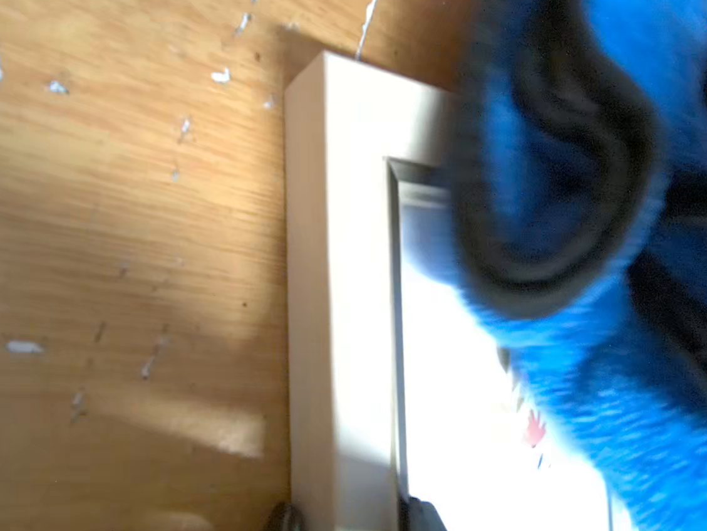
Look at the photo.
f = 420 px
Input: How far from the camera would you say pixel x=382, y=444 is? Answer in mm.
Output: 83 mm
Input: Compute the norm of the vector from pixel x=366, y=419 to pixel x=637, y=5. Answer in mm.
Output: 104 mm
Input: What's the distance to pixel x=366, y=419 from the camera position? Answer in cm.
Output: 8.2 cm
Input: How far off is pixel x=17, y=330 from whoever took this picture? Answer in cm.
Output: 7.0 cm
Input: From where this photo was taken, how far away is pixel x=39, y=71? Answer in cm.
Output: 7.4 cm
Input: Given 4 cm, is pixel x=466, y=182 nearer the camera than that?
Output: no
